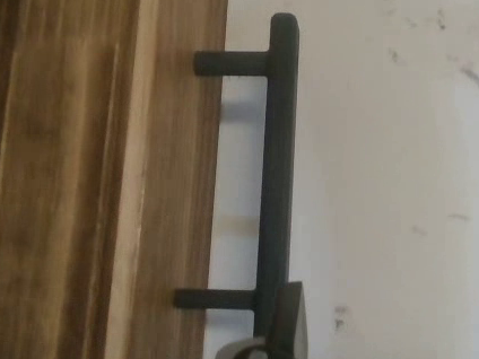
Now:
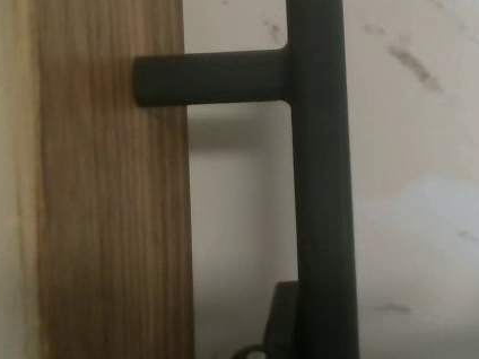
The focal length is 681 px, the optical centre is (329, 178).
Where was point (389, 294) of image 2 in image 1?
[453, 209]
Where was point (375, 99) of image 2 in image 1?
[451, 97]
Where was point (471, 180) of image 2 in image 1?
out of view
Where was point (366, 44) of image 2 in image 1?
[447, 66]
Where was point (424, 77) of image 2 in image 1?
out of view
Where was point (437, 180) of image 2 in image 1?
out of view
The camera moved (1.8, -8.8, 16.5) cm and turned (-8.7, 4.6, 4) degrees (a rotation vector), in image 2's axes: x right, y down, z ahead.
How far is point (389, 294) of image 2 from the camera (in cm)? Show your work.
In image 1: (453, 209)
Lens distortion: small
With the camera's turn undone = (453, 209) rotated by (8.7, -4.6, -4) degrees = (396, 99)
Disparity in y = 99 − 294 = -195 px
Pixels from centre = 99 − 178 = -79 px
Depth = (focal length × move down − pixels from centre × move ahead) ÷ disparity = (681 × (-8.8) − (-79) × 16.5) ÷ (-195) = (-5992.8 − (-1303.5)) ÷ (-195) = -4689.3 ÷ (-195) = 24.0 cm
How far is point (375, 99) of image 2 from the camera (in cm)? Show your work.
In image 1: (451, 97)
Lens distortion: small
With the camera's turn undone = (451, 97) rotated by (8.7, -4.6, -4) degrees = (388, -16)
Disparity in y = -16 − 99 = -115 px
Pixels from centre = -16 − 178 = -194 px
Depth = (focal length × move down − pixels from centre × move ahead) ÷ disparity = (681 × (-8.8) − (-194) × 16.5) ÷ (-115) = (-5992.8 − (-3201)) ÷ (-115) = -2791.8 ÷ (-115) = 24.3 cm
